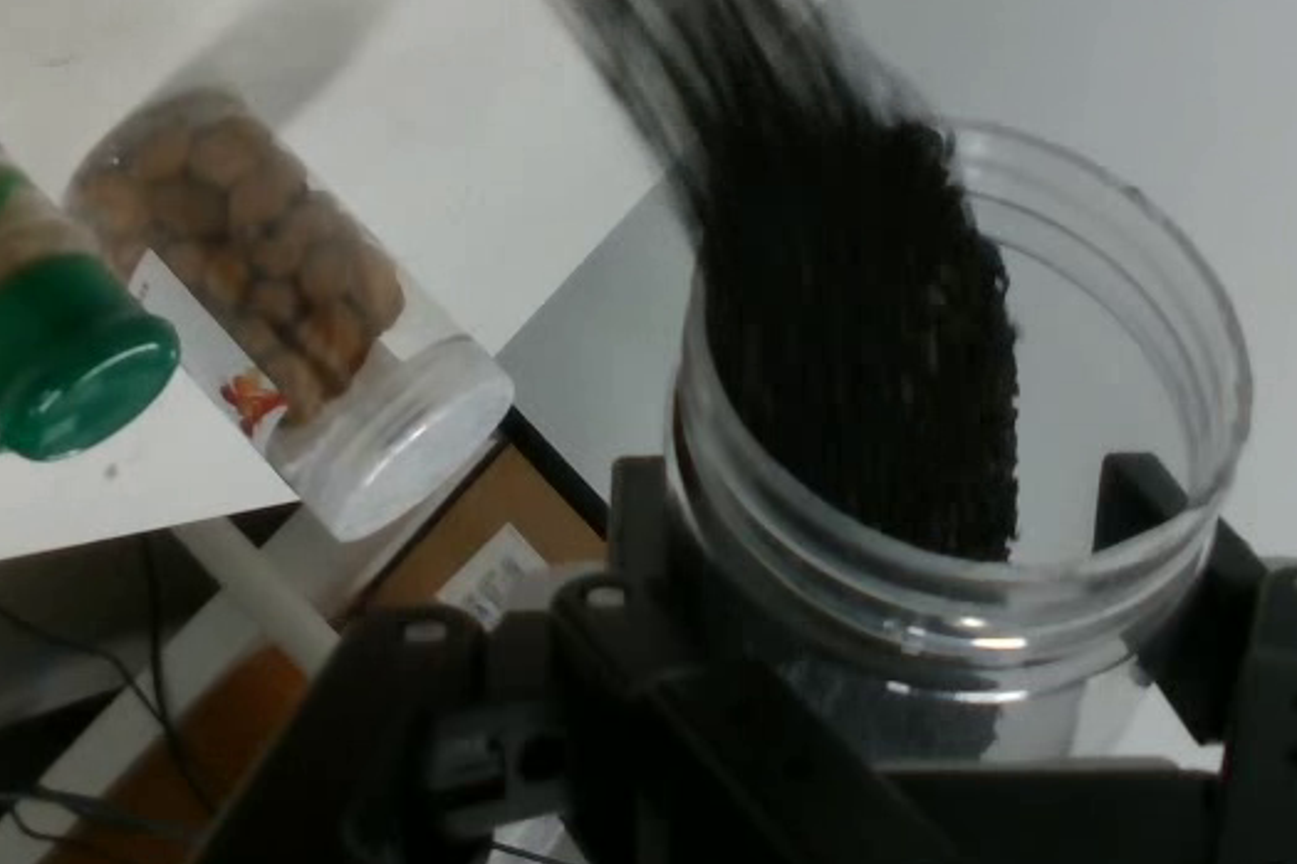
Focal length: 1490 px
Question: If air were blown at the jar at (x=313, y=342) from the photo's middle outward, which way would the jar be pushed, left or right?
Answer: left

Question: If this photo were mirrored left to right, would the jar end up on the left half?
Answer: no

